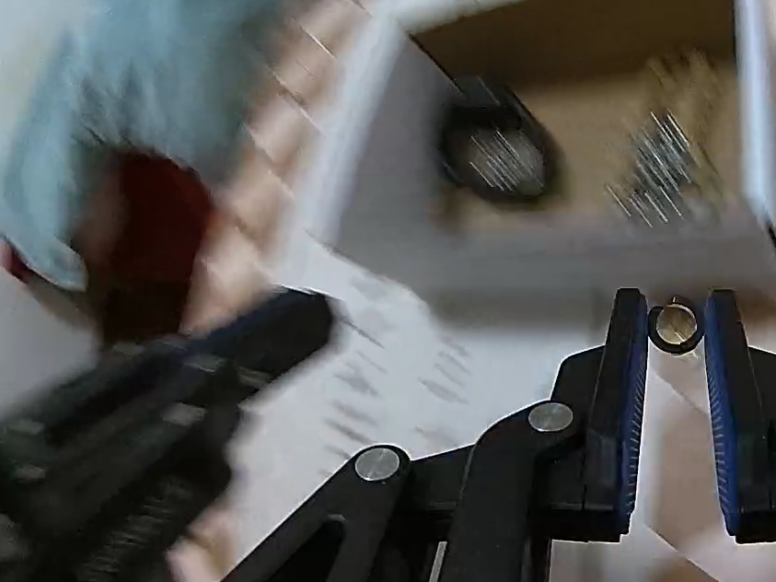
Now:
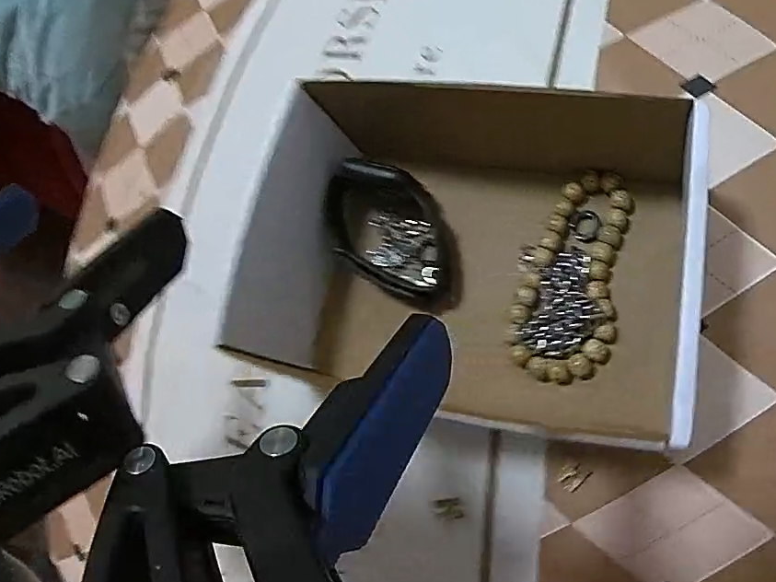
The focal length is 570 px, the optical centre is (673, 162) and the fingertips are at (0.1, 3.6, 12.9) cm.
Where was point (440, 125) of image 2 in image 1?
[528, 45]
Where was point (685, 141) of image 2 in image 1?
out of view
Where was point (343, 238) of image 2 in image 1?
[454, 166]
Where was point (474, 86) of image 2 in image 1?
out of view
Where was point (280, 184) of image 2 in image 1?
[387, 110]
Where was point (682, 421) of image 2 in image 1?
[755, 180]
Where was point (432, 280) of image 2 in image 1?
[539, 184]
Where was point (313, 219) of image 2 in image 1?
[423, 147]
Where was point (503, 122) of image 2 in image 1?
[584, 23]
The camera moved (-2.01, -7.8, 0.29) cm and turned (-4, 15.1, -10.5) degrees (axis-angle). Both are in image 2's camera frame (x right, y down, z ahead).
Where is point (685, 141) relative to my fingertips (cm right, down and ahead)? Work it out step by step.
Same point in image 1: out of view, so can't triangulate
Depth ≈ 22.9 cm
Right of the camera = (x - centre x) * depth / focal length = (685 - 673) * 22.9 / 570 = 0.5 cm
Down from the camera = (y - centre y) * depth / focal length = (141 - 162) * 22.9 / 570 = -0.8 cm
Offset = (right, down, depth) - fingertips = (0.5, -0.8, 22.9) - (0.1, 3.6, 12.9) = (0.4, -4.4, 10.0) cm
If I closed now, would that point be between the fingertips? no
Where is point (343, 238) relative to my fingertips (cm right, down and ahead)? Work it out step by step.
Same point in image 1: (454, 166)
Lens distortion: too large to triangulate
Depth ≈ 23.3 cm
Right of the camera ≈ -15.5 cm
Down from the camera ≈ 3.6 cm
Offset = (right, down, depth) - fingertips = (-15.5, 3.6, 23.3) - (0.1, 3.6, 12.9) = (-15.6, 0.0, 10.4) cm
If I closed now, would that point be between the fingertips? no
